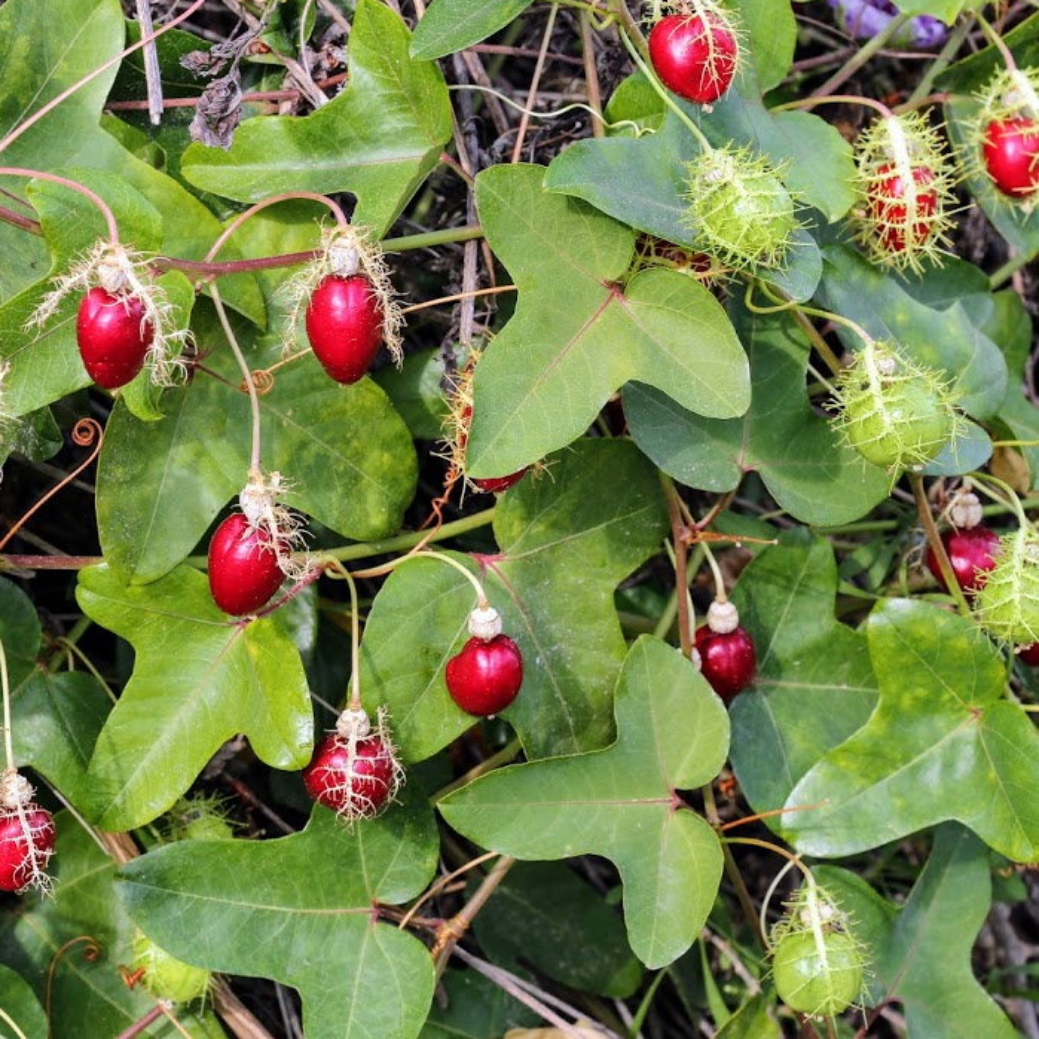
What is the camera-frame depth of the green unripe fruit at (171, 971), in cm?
82.8
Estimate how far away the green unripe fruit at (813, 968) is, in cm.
79.9
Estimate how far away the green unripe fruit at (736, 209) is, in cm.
77.8
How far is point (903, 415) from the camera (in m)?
0.795
